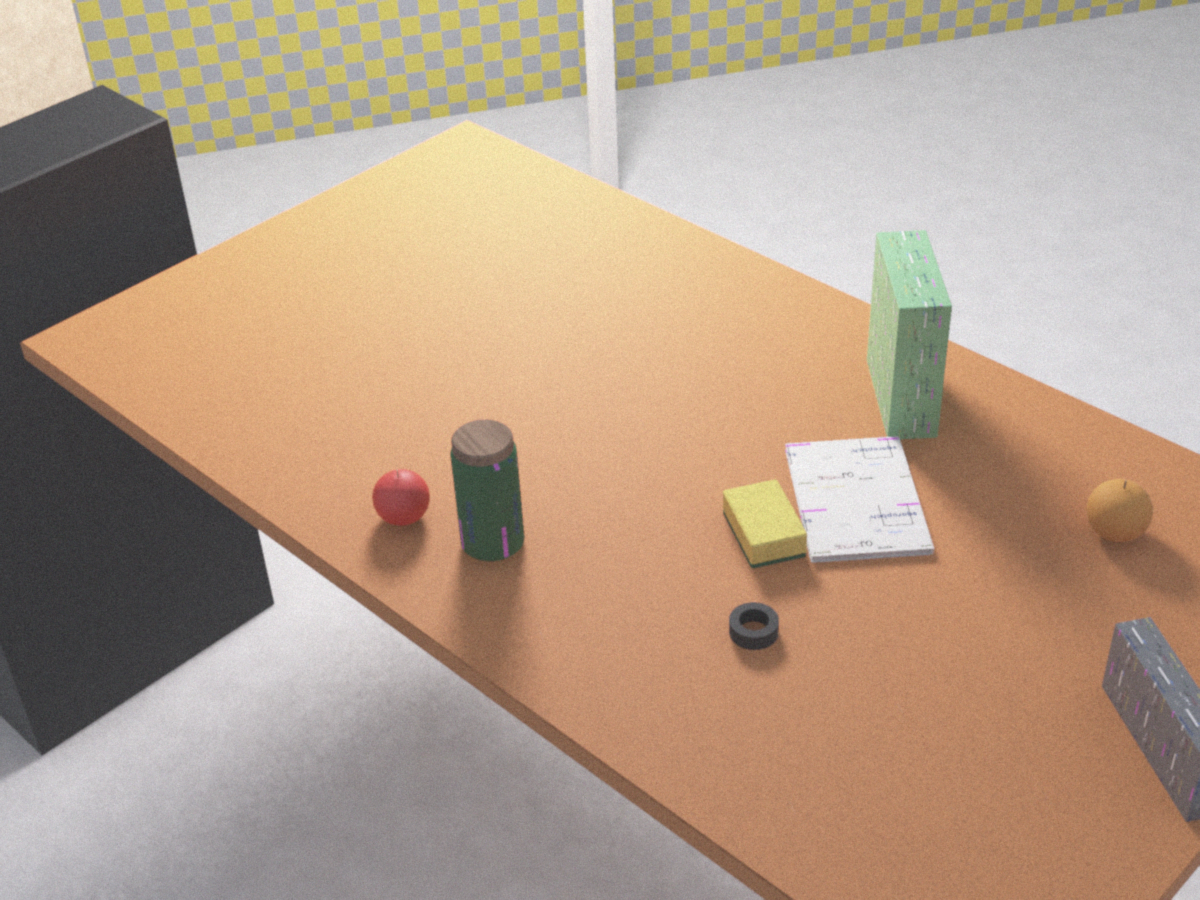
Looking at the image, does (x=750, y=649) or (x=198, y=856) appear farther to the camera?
(x=198, y=856)

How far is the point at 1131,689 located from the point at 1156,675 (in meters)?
0.050

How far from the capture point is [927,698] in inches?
67.14

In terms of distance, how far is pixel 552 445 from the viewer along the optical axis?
204.6 centimetres

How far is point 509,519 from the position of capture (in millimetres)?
1853

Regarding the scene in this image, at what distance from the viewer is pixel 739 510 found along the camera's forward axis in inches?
74.29

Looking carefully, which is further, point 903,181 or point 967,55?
point 967,55

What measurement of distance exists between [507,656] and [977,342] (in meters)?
2.133

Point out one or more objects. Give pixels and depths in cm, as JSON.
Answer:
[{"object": "box", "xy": [908, 334], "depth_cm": 193.2}, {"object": "book", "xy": [857, 500], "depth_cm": 193.1}]

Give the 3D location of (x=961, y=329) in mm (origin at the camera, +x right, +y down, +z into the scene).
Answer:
(791, -264, 3687)

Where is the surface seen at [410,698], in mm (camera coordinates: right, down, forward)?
(-326, 427, 2900)

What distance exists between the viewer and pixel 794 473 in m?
1.973

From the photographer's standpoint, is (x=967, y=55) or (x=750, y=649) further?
(x=967, y=55)

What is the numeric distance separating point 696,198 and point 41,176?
2.087m

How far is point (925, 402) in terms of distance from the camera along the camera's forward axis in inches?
78.52

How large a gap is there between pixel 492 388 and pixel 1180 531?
84.3cm

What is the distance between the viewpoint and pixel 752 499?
1.901 m

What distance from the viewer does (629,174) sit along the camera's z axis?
426.5 centimetres
